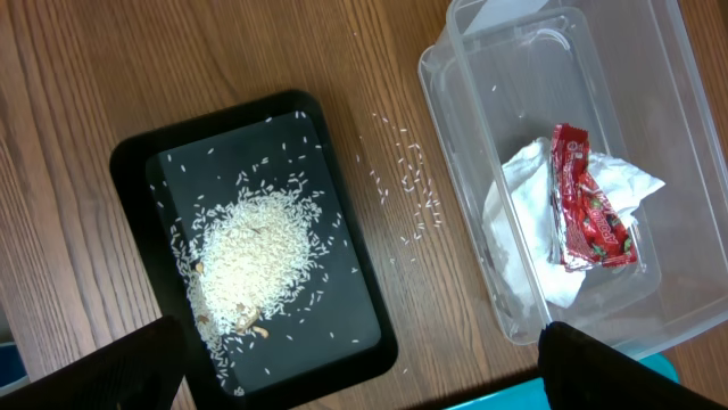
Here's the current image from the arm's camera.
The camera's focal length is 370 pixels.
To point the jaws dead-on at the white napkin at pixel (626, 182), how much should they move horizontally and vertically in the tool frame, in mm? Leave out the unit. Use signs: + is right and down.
(245, 59)
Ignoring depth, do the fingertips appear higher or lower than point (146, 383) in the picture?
higher
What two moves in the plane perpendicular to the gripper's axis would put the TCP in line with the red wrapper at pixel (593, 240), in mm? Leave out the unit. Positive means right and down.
(206, 102)
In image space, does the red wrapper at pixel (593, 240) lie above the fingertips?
yes
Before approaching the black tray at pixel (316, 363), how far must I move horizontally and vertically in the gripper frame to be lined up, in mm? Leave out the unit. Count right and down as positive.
(-49, 231)
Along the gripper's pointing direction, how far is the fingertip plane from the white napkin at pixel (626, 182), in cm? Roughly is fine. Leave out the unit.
25
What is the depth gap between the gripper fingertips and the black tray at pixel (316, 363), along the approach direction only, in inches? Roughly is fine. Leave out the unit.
8
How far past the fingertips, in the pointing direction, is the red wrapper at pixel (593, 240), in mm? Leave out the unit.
215
